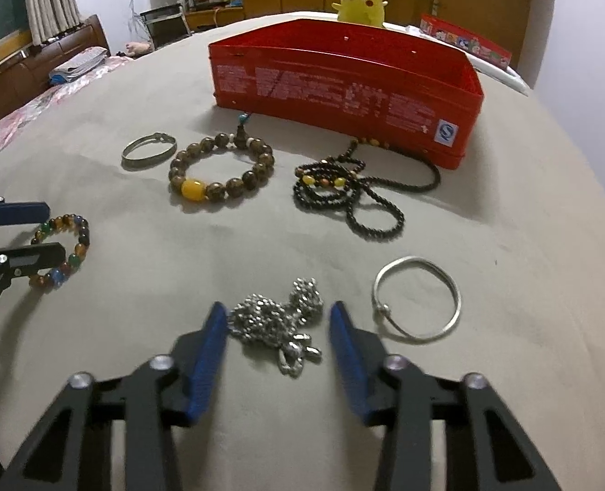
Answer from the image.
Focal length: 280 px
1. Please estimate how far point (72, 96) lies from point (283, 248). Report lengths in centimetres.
54.5 centimetres
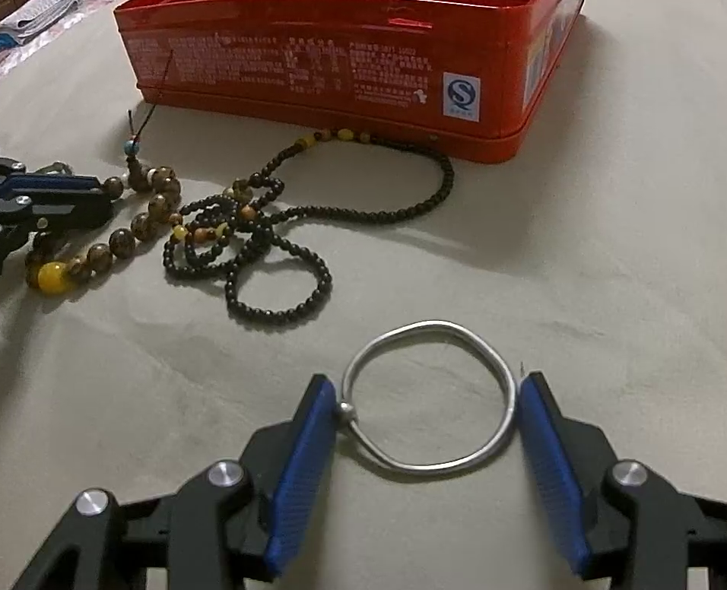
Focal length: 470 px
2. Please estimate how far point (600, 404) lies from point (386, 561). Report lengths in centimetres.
7.1 centimetres
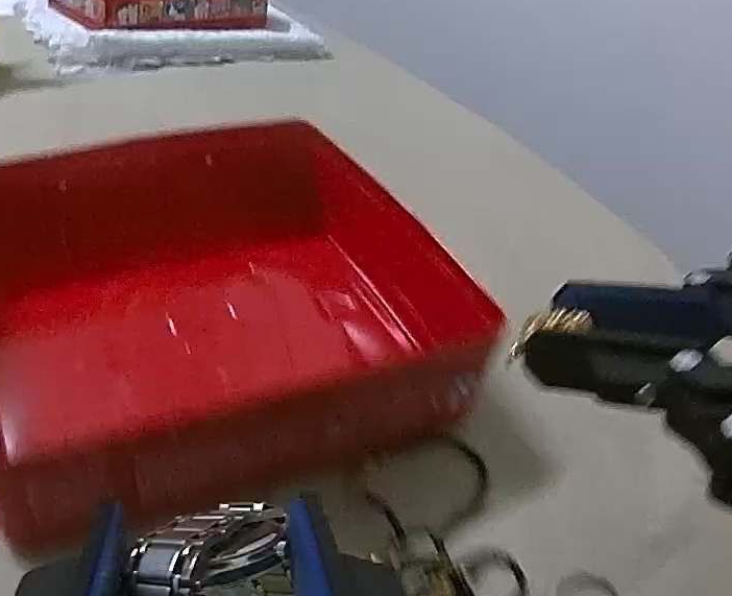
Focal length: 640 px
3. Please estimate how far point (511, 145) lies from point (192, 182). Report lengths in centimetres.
39.6 centimetres
